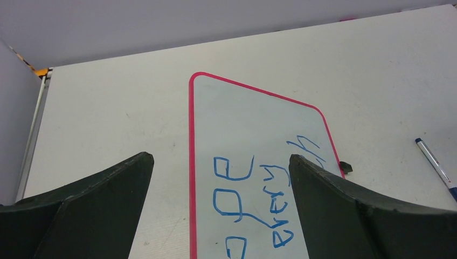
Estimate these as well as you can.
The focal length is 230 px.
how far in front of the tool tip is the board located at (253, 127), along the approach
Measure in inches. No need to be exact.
6in or so.
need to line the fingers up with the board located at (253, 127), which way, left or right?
Right!
